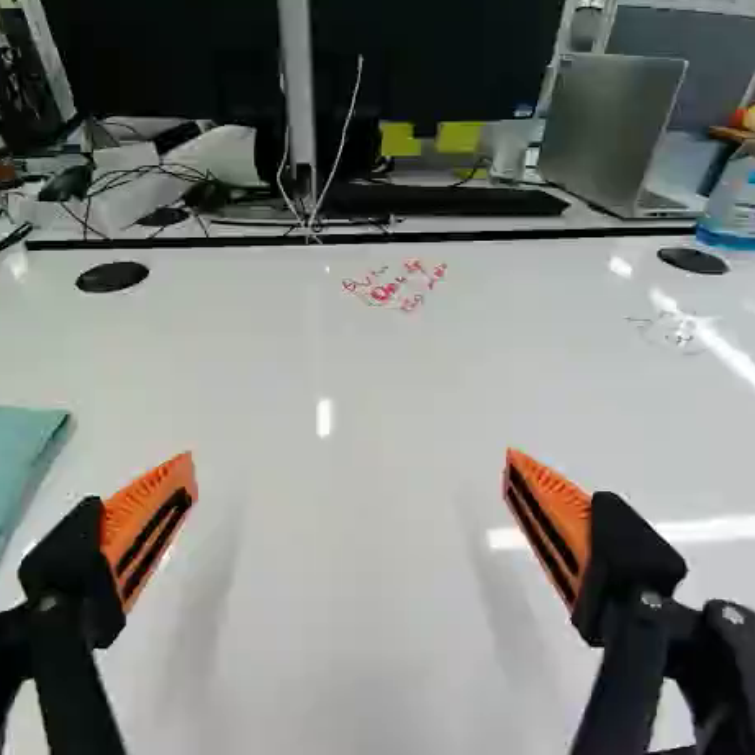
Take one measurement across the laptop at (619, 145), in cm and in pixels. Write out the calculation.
Real size: about 25.7 cm
Edges: (619, 54), (619, 217)
Apparent size = 217 - 54 = 163 px
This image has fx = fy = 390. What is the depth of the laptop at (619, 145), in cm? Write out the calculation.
Distance from the camera = focal length * real size / apparent size = 390 * 25.7 / 163 = 61.5 cm
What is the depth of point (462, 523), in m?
0.257
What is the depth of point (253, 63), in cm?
59.6
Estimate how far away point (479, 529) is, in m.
0.254
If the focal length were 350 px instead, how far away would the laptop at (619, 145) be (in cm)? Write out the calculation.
Distance from the camera = focal length * real size / apparent size = 350 * 25.7 / 163 = 55.2 cm
